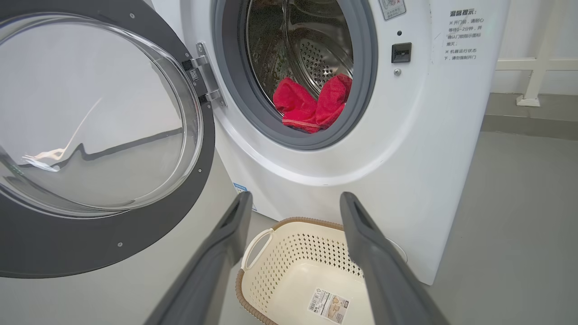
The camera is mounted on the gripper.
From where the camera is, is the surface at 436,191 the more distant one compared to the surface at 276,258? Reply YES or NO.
NO
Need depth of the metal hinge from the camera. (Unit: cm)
51cm
